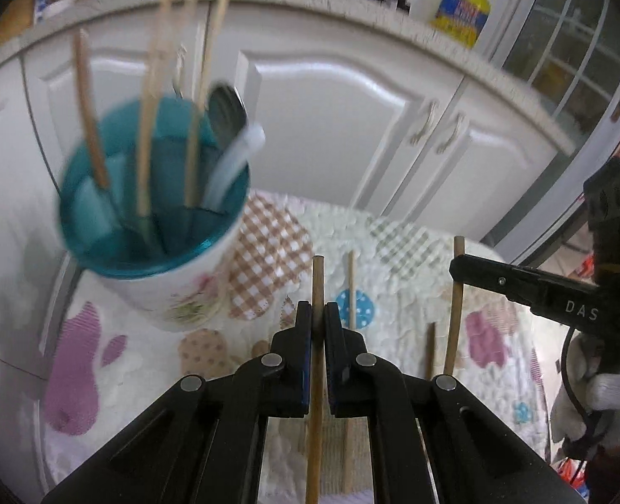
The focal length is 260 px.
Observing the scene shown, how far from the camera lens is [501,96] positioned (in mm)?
333

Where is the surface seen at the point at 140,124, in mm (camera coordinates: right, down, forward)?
(-111, -83, 128)

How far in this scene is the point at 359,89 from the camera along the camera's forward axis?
368 mm

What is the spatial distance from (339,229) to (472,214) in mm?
587

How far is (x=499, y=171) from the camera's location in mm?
519

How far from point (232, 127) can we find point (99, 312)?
19.5 cm

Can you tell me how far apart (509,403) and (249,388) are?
0.33 meters

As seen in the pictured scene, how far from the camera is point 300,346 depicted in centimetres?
8.8

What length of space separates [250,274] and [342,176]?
1.202 ft

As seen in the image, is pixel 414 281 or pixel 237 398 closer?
pixel 237 398

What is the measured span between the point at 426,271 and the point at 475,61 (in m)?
0.37

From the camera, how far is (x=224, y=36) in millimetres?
272

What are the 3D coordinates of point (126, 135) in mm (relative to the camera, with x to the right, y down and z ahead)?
(-127, -80, 133)

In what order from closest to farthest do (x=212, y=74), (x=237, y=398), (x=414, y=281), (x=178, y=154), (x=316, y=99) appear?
(x=237, y=398) < (x=178, y=154) < (x=414, y=281) < (x=212, y=74) < (x=316, y=99)

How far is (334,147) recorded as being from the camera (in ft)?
1.53

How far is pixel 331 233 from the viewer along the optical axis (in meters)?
0.29

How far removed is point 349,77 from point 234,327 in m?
0.40

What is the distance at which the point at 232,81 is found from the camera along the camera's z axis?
339mm

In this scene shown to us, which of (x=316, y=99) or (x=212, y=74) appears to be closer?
(x=212, y=74)

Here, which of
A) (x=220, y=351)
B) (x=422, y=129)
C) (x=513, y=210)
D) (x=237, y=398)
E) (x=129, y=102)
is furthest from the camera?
(x=513, y=210)

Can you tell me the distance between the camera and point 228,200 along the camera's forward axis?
13.7 cm

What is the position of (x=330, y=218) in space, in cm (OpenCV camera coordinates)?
(2.4, -4.0, 30.3)

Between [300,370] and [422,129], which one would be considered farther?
[422,129]
